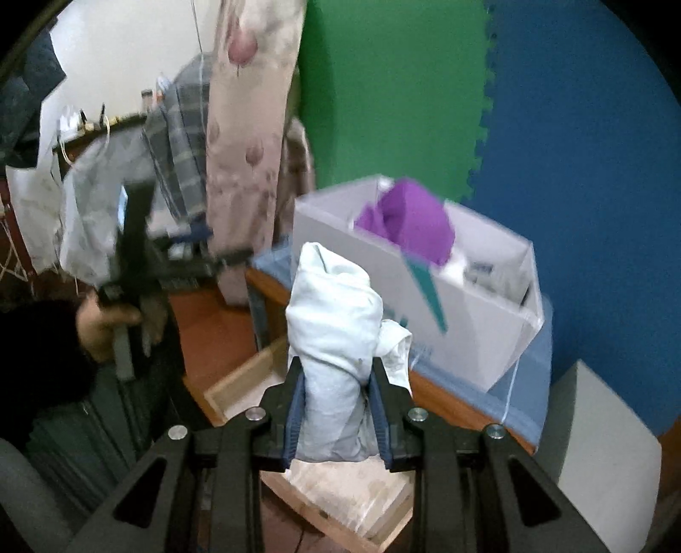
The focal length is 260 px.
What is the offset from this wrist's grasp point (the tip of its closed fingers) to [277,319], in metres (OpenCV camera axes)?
(-0.115, 0.013, 0.374)

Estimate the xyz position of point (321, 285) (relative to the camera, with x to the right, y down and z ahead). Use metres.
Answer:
(-0.006, -0.004, 0.109)

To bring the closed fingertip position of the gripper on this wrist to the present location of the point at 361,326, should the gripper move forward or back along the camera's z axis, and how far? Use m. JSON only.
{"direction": "back", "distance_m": 0.022}

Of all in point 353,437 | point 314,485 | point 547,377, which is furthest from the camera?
point 314,485

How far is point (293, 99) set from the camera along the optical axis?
0.680m

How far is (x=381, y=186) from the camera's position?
458mm

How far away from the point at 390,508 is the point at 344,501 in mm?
77

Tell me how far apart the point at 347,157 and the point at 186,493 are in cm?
85.0

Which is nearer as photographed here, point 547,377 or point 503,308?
point 503,308

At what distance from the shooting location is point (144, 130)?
0.688 metres

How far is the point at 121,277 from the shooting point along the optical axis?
17.7 centimetres

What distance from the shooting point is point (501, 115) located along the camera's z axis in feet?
1.237

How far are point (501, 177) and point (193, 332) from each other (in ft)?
3.457

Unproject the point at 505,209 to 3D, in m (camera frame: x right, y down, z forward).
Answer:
(0.387, -0.194, 0.485)

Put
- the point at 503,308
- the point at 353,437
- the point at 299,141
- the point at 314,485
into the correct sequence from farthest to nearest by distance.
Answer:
the point at 299,141
the point at 314,485
the point at 503,308
the point at 353,437

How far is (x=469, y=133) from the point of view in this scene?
18.25 inches

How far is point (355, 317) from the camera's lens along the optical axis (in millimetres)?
107

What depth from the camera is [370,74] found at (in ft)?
1.768

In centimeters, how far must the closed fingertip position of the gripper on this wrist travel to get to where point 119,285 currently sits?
20.7

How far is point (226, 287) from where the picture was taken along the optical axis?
908 millimetres

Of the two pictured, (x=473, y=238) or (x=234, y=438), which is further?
(x=473, y=238)

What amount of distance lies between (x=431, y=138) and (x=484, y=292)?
50.4 centimetres

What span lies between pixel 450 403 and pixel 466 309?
0.111m

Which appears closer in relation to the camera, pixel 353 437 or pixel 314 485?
pixel 353 437

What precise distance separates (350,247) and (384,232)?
0.289ft

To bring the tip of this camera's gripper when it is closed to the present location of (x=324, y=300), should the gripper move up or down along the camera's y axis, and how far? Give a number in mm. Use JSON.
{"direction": "up", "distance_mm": 34}

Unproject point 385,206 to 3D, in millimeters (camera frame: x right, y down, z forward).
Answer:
(71, -126, 356)
